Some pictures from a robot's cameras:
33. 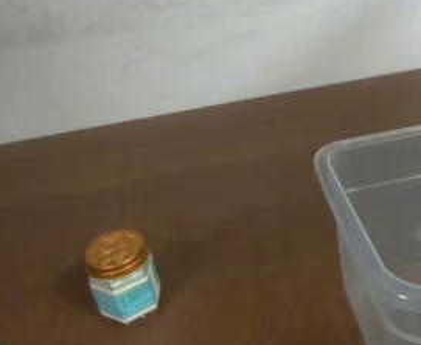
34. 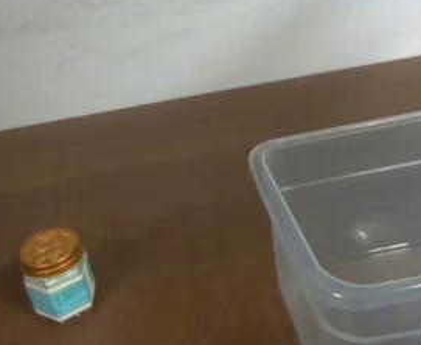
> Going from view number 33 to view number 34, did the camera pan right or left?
right
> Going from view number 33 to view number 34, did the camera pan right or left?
right
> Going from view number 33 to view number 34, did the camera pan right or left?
right
